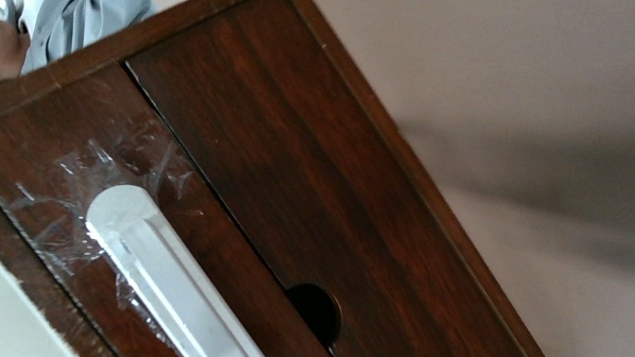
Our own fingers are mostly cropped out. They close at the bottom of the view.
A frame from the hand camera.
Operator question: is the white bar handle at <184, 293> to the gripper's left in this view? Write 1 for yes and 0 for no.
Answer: 1
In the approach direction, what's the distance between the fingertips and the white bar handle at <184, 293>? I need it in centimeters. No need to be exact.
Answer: roughly 3 centimeters
